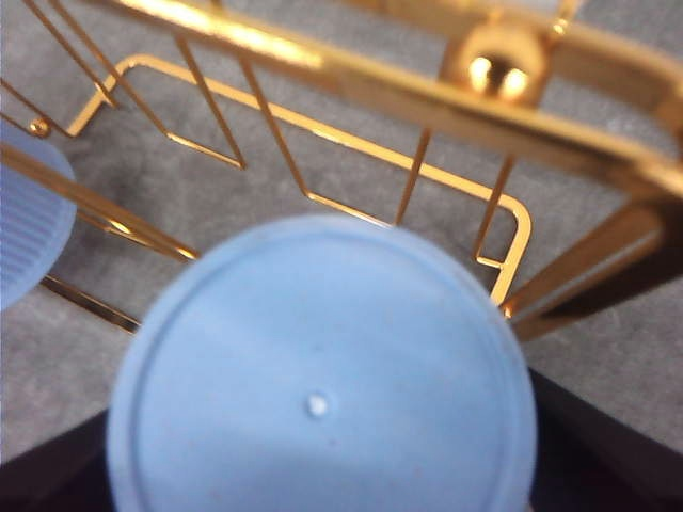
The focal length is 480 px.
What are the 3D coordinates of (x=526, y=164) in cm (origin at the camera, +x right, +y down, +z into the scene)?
(8.3, -4.2, 22.8)

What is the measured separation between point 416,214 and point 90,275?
157 millimetres

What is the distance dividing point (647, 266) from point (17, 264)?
189 mm

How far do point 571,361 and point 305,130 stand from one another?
0.162 meters

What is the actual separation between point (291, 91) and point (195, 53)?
0.197 feet

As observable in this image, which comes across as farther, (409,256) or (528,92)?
(528,92)

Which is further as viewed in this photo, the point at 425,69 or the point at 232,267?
the point at 425,69

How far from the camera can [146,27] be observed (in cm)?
27.1

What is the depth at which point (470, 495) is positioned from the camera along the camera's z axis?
71 mm

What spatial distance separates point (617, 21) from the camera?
0.812ft

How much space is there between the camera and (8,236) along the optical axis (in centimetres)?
16.7

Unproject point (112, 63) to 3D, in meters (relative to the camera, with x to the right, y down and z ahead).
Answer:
(-0.130, -0.105, 0.266)

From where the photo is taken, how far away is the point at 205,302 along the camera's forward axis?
80mm

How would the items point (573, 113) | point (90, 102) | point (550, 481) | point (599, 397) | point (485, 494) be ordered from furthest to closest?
point (90, 102) > point (573, 113) > point (599, 397) > point (550, 481) > point (485, 494)

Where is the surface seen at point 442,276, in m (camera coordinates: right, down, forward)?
(0.016, 0.004, 0.082)

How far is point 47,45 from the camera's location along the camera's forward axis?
273 millimetres

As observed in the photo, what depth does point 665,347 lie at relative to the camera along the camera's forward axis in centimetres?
20.0

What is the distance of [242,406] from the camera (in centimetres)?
7.4

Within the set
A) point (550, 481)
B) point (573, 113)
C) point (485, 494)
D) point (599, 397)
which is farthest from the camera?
point (573, 113)

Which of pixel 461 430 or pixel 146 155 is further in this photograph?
pixel 146 155

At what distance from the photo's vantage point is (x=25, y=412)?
8.42 inches

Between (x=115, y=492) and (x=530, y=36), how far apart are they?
0.114 meters

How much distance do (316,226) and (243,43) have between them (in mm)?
38
